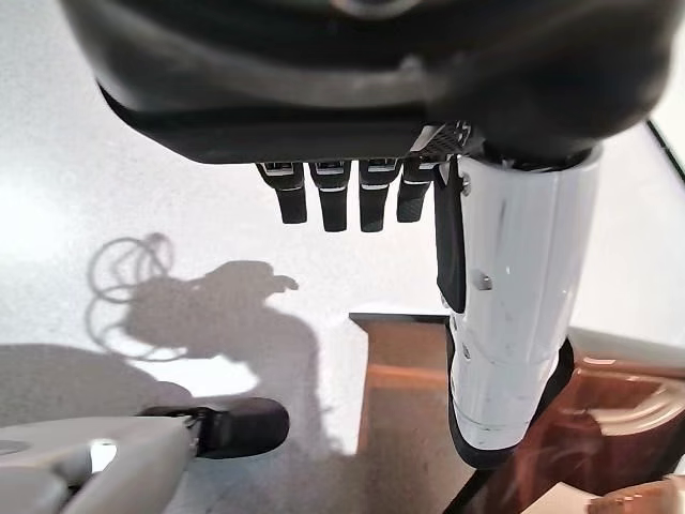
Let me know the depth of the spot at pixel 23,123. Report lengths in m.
0.453 m
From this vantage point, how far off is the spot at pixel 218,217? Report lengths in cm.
52.2 cm
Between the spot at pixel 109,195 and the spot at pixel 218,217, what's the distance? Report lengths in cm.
14.1 cm
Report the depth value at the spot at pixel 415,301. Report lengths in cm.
62.5 cm
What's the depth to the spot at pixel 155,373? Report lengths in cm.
42.7 cm
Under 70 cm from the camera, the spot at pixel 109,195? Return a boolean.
True
